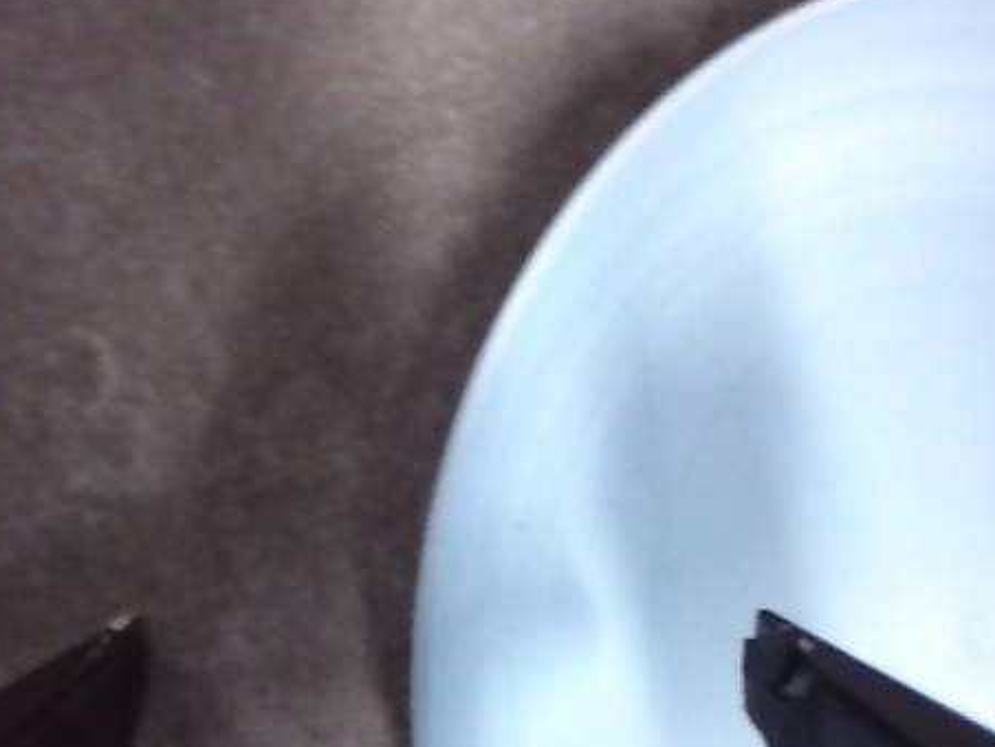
the cloth at (x=135, y=223) alignment move from the gripper's centerline: 4 centimeters left, 5 centimeters up
remaining stroke from fingertips to the cloth at (x=135, y=223): 3 centimeters
remaining gripper advance to the plate at (x=806, y=369): 4 centimeters
finger alignment to the plate at (x=806, y=369): 6 centimeters right, 3 centimeters up
